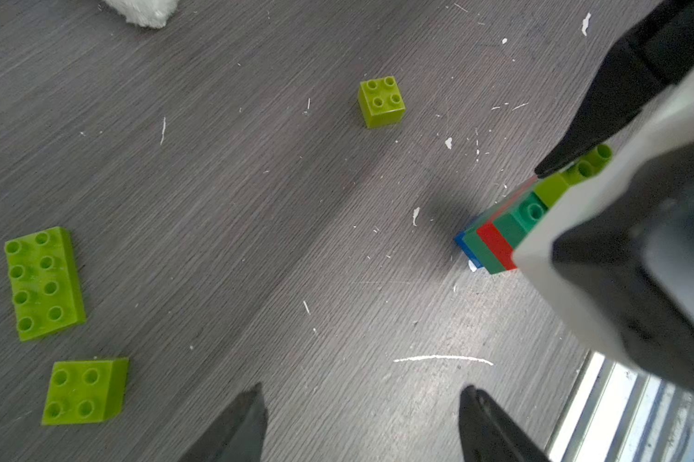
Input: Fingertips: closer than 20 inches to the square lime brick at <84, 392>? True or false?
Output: True
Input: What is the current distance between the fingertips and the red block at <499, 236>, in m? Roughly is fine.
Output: 0.13 meters
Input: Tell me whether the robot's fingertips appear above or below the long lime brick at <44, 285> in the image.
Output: Below
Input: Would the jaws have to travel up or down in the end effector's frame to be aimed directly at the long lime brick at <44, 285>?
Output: Down
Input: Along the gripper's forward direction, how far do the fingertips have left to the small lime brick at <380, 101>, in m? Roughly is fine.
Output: 0.21 meters
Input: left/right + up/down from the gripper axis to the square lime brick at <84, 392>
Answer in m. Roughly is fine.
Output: Left: 0.16 meters, down: 0.07 meters
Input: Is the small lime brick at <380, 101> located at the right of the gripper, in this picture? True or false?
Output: True
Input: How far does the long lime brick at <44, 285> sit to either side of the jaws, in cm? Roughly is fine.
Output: Left: 20 centimeters
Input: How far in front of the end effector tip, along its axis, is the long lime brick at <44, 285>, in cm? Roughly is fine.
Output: 10 centimeters
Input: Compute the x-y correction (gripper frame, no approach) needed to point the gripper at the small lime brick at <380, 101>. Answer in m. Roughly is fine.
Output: Right: 0.02 meters, up: 0.06 meters
